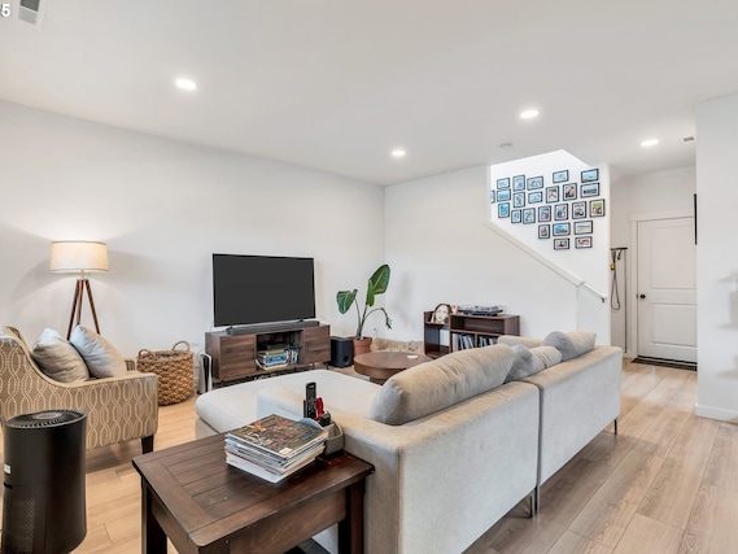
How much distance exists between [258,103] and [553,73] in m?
2.20

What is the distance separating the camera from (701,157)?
3281 mm

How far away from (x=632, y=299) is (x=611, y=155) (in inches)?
86.6

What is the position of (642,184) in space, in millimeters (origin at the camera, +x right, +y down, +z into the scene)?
(3713, -1250, 5477)

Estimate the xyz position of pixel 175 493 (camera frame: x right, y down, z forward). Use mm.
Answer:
(-546, 611, 1127)

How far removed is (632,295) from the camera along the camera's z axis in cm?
564

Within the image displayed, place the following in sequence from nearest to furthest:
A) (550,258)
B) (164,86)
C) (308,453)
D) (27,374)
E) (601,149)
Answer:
(308,453) → (27,374) → (164,86) → (601,149) → (550,258)

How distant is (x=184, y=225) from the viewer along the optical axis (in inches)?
164

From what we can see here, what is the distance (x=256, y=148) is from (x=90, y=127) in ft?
4.94

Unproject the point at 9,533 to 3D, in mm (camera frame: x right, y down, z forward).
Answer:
(-1395, 997, 1545)

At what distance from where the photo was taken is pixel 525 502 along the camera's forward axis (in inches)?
80.7

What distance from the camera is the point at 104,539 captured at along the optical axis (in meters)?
1.78

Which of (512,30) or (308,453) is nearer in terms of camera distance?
(308,453)

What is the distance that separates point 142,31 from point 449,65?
187 cm

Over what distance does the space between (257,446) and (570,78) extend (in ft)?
10.1

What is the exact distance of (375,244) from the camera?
6.14 m

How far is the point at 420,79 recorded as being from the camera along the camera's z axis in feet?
9.40

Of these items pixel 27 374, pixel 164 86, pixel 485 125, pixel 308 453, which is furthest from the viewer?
pixel 485 125

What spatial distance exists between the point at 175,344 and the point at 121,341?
46cm

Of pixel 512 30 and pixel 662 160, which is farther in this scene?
pixel 662 160

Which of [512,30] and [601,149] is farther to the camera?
[601,149]

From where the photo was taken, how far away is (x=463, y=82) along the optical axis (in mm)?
2904

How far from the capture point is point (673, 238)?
526 cm
